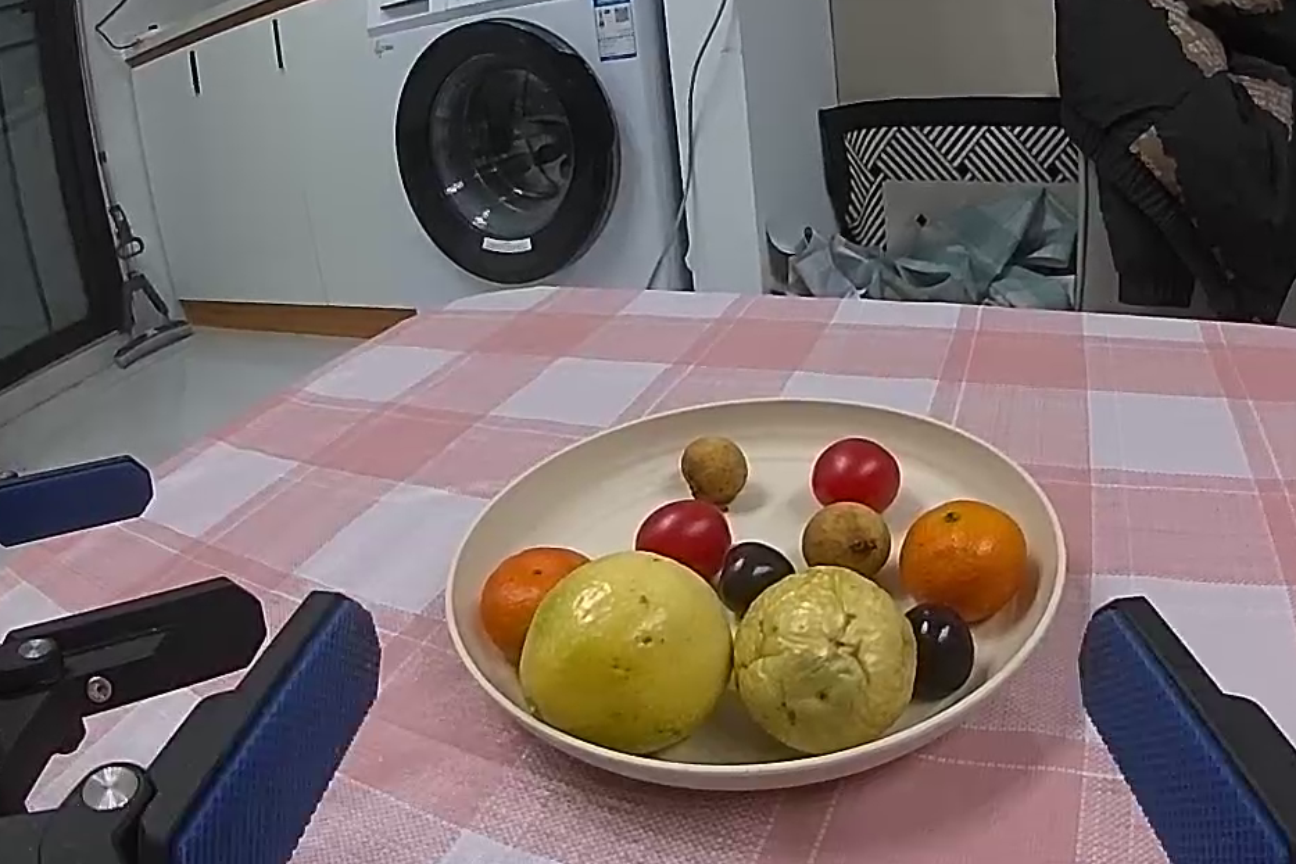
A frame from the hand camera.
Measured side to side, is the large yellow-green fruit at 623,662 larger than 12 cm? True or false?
false
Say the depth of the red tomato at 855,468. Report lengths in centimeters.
about 30.2 cm
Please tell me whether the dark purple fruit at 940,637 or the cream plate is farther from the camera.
the cream plate
